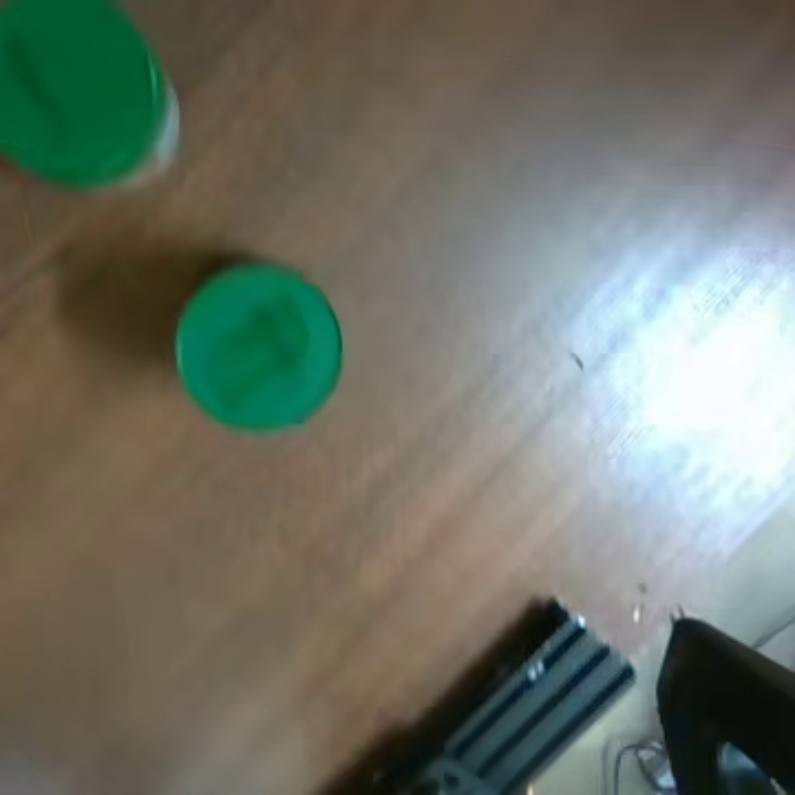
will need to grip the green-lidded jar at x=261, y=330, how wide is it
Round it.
6 centimetres
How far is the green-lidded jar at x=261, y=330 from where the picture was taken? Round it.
28 centimetres
